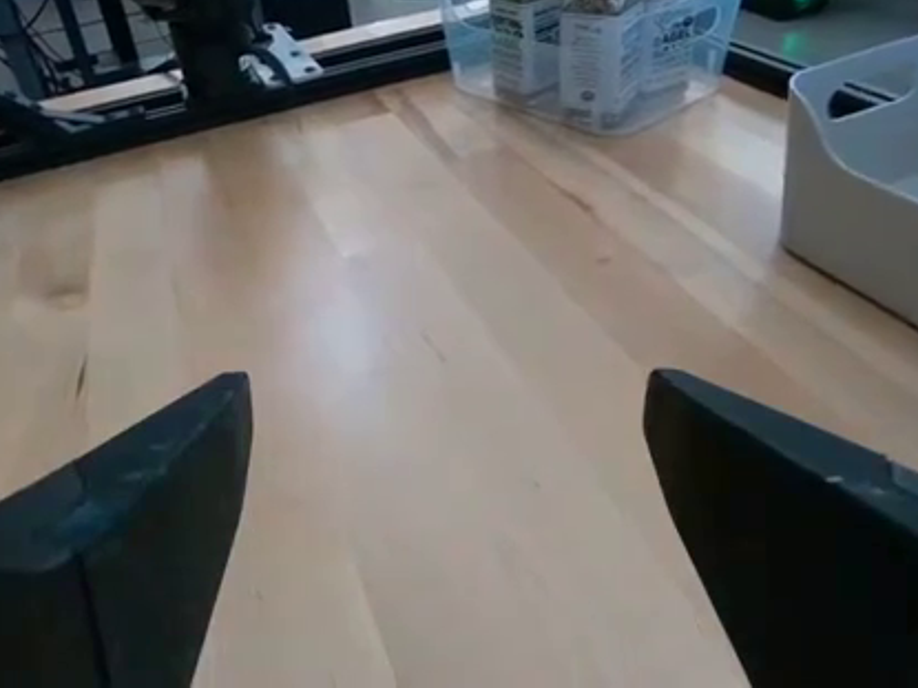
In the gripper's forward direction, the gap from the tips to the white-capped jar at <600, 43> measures 39.3 centimetres.
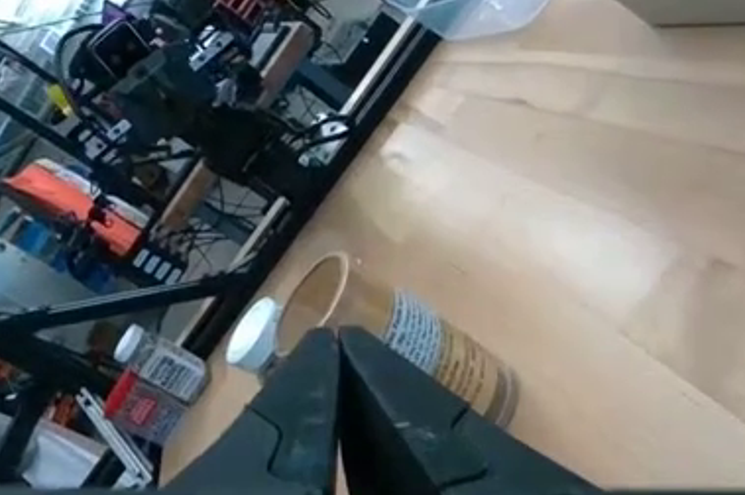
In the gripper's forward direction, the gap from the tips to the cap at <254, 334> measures 23.0 centimetres.
